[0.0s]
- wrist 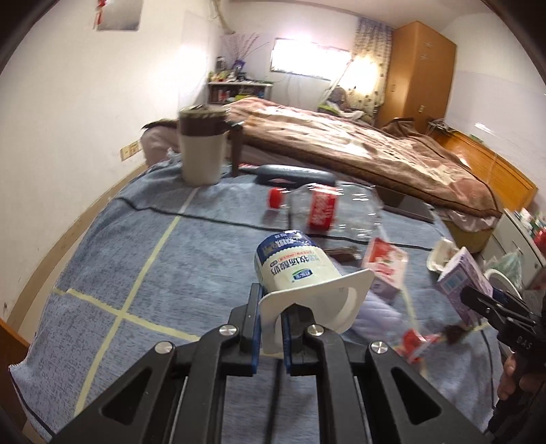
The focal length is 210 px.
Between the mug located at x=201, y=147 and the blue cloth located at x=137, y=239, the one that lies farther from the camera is the mug.
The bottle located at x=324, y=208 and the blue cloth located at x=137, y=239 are 0.24 metres apart.
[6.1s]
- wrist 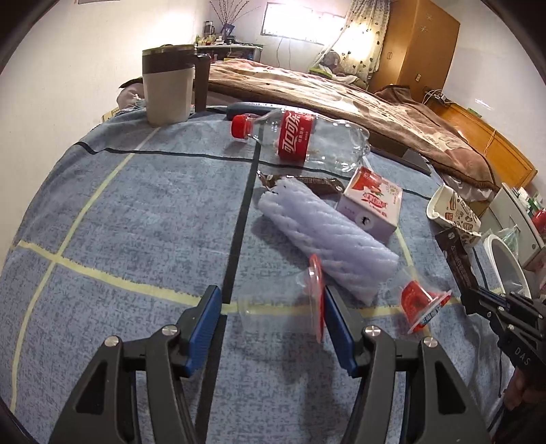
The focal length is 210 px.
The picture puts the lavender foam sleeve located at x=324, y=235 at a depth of 0.14 metres.
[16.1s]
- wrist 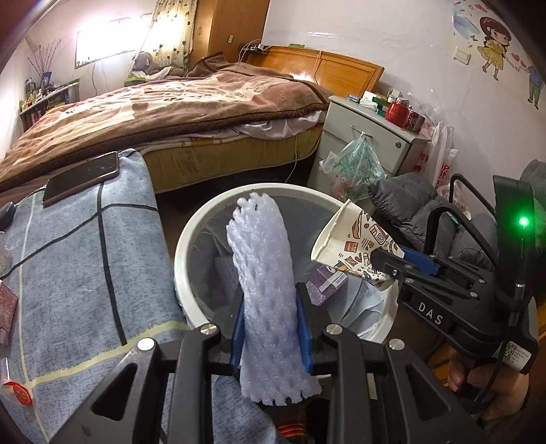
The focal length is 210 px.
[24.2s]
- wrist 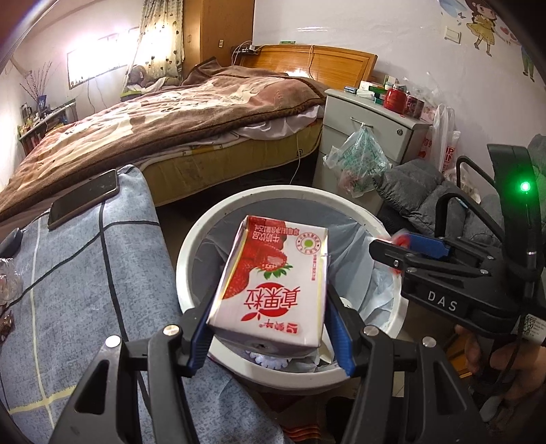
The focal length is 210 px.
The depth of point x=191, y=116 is 0.70 metres.
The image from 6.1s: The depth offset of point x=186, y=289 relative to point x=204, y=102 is -0.13 metres.
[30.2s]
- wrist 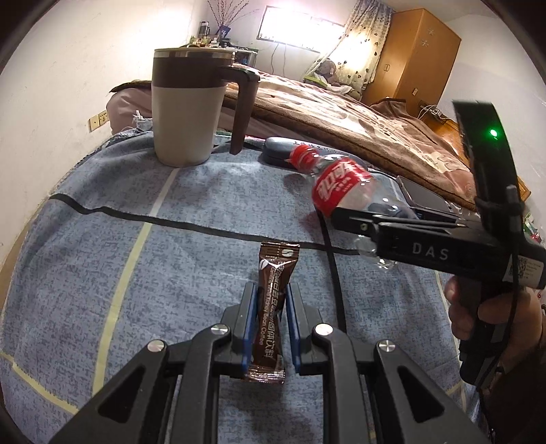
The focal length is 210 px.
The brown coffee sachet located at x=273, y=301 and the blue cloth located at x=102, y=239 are 0.14 metres apart.
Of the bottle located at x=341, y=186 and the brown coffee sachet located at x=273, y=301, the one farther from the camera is the bottle.
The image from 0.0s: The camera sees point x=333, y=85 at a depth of 2.04 metres.
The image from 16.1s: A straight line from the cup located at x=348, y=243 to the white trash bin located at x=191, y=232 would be 0.16 metres long.
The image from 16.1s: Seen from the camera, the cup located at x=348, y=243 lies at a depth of 0.19 metres.
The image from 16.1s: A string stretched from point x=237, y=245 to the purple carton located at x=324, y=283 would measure 0.18 metres.
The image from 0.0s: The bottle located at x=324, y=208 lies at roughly 0.26 metres from the camera.
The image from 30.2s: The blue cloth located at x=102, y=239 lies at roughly 0.13 metres from the camera.
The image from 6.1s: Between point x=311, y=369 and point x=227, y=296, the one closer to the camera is point x=311, y=369.
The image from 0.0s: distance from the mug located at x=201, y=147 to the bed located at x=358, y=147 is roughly 0.91 metres
